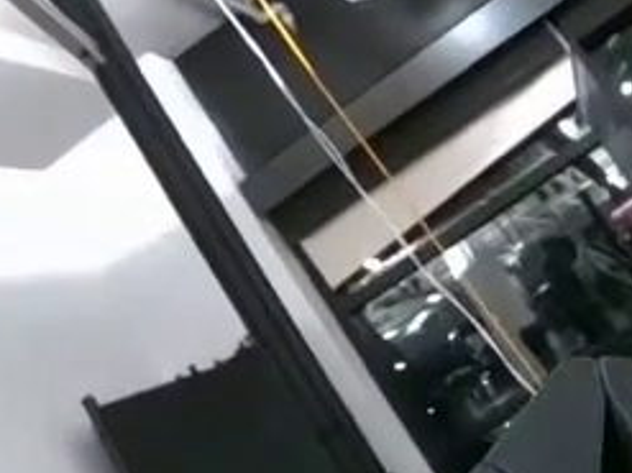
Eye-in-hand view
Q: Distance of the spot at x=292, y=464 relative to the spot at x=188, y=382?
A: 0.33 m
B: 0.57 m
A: B
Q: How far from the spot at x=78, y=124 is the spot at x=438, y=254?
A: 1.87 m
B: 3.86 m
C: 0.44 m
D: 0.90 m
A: A
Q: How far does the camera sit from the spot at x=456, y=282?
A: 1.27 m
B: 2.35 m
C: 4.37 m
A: C
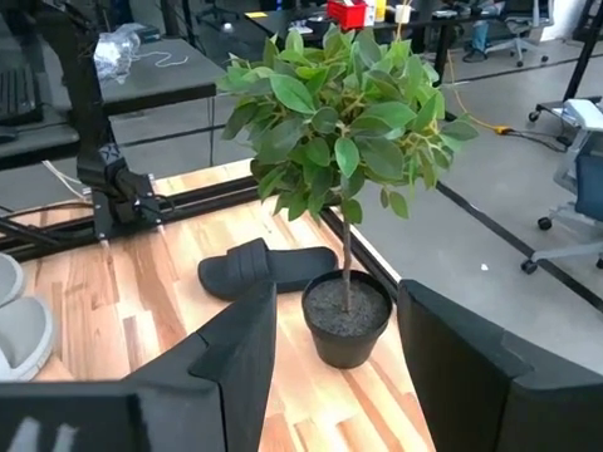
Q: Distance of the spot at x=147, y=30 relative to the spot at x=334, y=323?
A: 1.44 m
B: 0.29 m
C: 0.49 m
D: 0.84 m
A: A
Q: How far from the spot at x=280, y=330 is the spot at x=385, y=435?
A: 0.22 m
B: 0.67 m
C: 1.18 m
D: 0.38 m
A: A
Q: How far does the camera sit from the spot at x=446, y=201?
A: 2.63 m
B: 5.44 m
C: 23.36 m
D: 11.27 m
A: A
